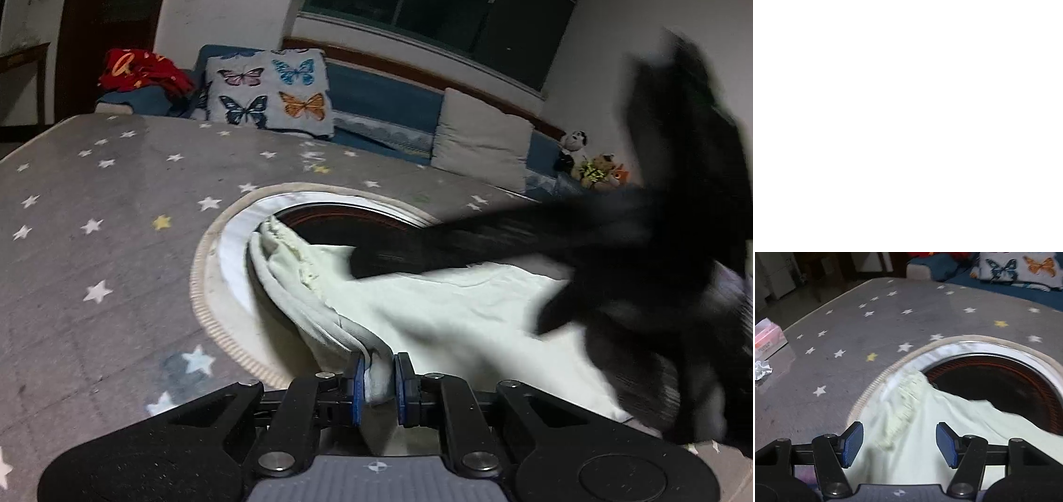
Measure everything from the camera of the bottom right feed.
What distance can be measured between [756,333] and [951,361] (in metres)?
0.480

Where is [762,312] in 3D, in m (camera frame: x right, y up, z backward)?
(-2.786, 1.228, -3.248)

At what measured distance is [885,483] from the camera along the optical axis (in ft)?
0.677

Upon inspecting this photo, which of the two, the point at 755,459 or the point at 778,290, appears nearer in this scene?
the point at 755,459

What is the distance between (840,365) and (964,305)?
0.981 ft

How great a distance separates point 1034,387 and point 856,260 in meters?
3.274

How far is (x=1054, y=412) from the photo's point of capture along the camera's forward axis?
0.747 feet

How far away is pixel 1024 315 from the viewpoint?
15.27 inches

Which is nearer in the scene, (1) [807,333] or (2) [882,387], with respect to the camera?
(2) [882,387]

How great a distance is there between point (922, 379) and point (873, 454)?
0.128m

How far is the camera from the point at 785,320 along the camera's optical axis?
2.549 metres

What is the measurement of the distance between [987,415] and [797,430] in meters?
0.264

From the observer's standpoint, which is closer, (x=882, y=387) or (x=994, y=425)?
(x=994, y=425)

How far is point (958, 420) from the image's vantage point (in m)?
0.249

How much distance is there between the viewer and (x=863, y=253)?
2.661 m

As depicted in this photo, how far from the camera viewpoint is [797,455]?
8.3 centimetres

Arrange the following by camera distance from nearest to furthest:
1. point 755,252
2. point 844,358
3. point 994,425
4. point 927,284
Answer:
point 994,425 → point 844,358 → point 927,284 → point 755,252

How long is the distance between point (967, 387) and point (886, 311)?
0.305m

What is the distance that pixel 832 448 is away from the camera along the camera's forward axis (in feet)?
0.277

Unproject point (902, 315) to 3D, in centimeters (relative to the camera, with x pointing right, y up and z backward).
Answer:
(-1.3, 13.9, -46.7)

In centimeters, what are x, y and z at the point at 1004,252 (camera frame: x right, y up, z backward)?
(68.2, 86.3, -120.1)

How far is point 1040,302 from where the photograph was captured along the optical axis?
104.7 cm

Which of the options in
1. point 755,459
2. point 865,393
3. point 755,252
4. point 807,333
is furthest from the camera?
point 755,252
